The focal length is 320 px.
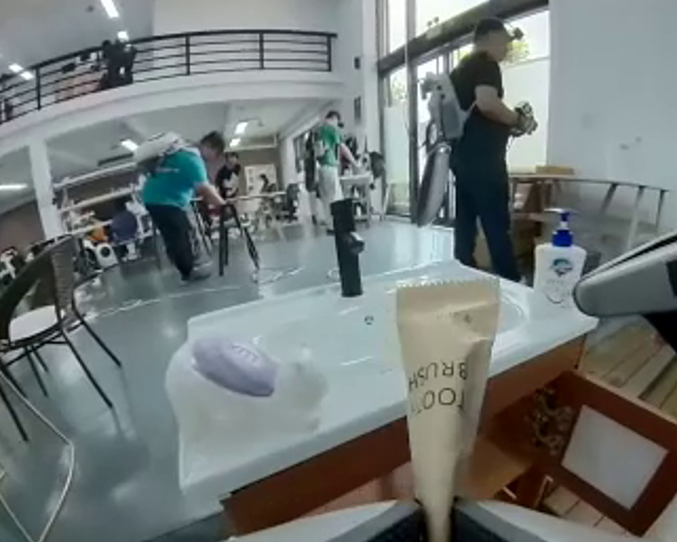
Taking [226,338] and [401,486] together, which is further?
[401,486]

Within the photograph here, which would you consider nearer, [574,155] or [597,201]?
[597,201]

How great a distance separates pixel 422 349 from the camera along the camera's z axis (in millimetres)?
114

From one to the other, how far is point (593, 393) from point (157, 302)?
297.3cm

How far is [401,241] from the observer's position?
3.59 meters

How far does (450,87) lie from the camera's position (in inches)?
59.21

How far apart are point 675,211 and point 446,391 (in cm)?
263.3

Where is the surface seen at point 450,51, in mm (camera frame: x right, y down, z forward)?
(1236, -2888, 3701)

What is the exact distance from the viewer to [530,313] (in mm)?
453

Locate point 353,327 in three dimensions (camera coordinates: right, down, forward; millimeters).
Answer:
(24, 101, 572)

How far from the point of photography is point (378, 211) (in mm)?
5507

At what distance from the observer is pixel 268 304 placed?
2.054 ft

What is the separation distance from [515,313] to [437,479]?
0.46 meters

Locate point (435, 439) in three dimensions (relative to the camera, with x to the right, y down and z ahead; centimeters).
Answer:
(3.0, 5.5, 9.1)

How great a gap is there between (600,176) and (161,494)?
3126 mm

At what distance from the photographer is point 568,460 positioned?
442mm

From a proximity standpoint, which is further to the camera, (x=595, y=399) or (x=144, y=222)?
(x=144, y=222)

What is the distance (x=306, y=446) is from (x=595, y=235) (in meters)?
2.47

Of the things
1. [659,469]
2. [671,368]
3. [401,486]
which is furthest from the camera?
[671,368]

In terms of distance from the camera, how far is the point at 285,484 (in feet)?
0.88

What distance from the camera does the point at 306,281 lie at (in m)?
2.58

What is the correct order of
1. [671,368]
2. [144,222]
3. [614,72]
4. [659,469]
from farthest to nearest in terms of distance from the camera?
1. [144,222]
2. [614,72]
3. [671,368]
4. [659,469]

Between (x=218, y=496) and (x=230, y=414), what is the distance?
75mm
